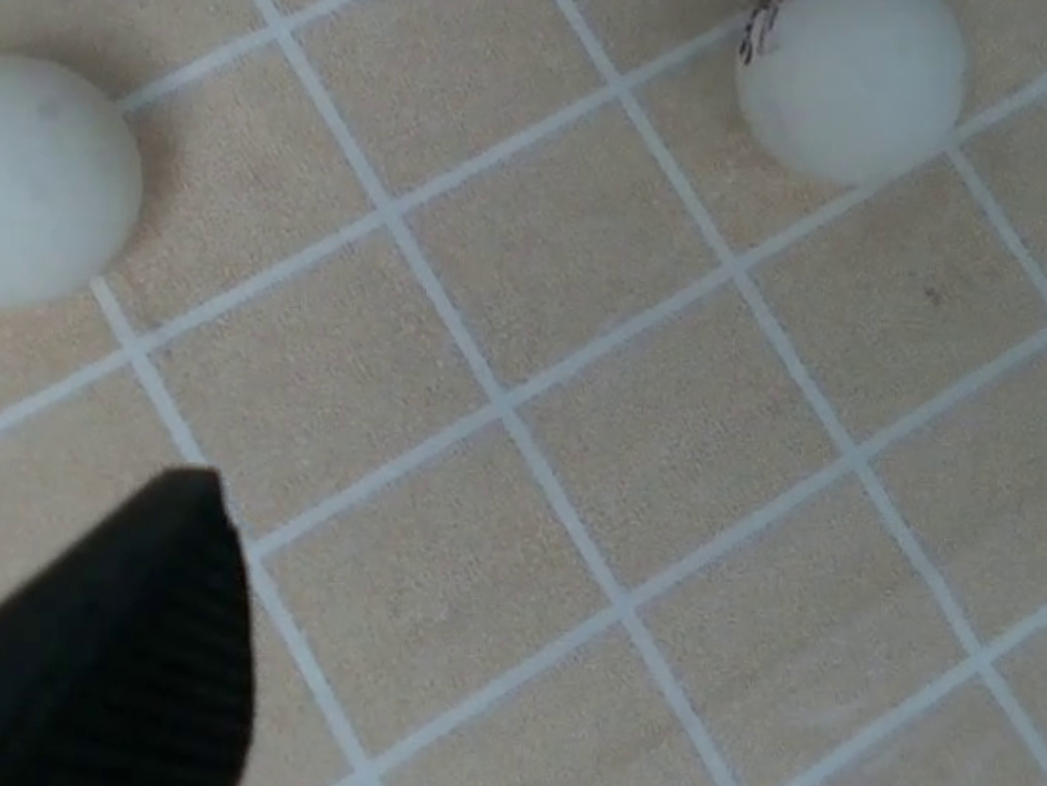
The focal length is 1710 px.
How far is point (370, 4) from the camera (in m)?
0.310
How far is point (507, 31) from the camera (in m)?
0.312
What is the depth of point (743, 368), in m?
0.300
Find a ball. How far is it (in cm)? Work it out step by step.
Location: (2, 155)
Edge pixels: (6, 58), (6, 307)
Size in the image = 307 − 58 = 249 px
Real size ≈ 3.8 cm
Distance from the camera = focal length × real size / size in the image = 1710 × 3.8 / 249 = 26.1 cm
